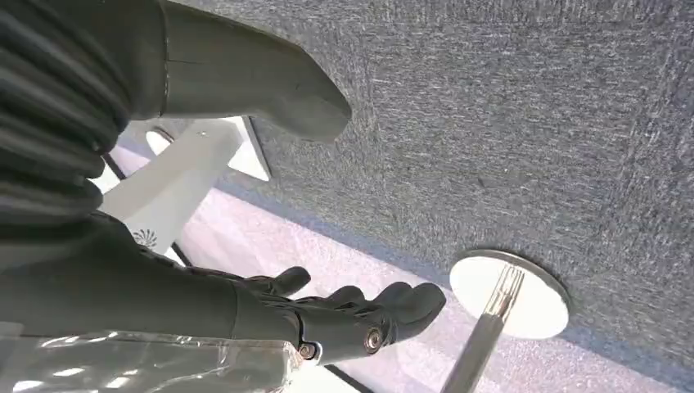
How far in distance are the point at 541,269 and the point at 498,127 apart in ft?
1.39

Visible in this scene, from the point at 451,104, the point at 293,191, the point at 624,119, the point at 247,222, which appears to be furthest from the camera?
the point at 247,222

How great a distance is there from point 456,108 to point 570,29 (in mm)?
241

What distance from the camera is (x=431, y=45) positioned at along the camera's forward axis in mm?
678

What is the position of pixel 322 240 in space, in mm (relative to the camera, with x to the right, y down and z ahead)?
(-102, 171, 1469)

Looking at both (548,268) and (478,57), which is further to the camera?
(548,268)

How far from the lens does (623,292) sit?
2.664 feet

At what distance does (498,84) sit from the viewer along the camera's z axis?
65.7cm

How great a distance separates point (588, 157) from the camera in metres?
0.65

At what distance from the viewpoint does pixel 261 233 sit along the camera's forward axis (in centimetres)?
179.9

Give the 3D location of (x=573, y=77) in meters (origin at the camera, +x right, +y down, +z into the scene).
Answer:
(0.373, -0.201, 0.580)

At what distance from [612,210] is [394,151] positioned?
48.2cm

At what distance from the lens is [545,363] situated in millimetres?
1182

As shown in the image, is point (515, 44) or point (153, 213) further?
point (153, 213)

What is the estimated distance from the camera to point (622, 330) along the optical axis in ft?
2.92

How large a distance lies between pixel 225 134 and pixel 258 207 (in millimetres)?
444

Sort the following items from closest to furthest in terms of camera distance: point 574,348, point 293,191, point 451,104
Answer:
point 451,104 → point 574,348 → point 293,191

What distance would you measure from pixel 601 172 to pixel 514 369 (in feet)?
3.17

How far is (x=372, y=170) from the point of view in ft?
3.32

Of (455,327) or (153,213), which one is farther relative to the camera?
(455,327)

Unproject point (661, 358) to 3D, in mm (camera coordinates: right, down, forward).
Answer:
(789, 400, 882)

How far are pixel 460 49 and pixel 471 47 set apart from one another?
0.071ft

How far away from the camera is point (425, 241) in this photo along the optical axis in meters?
1.09
